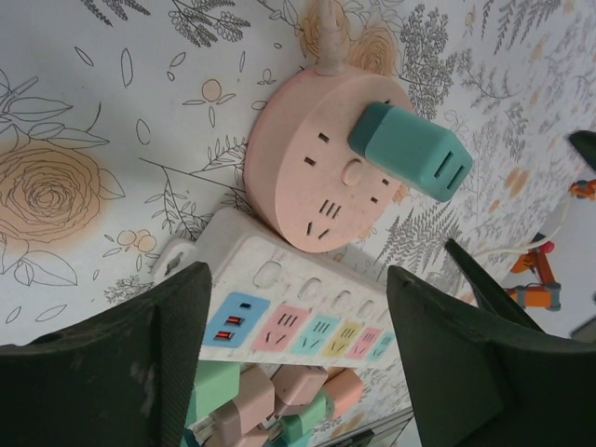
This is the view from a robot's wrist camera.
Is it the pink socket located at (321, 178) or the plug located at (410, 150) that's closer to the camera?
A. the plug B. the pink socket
A

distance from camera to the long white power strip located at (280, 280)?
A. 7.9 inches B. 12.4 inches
A

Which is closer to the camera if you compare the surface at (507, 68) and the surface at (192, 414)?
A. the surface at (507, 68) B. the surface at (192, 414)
B

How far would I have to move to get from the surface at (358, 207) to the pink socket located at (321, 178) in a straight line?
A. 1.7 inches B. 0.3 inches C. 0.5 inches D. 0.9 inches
A

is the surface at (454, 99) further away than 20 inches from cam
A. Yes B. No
B

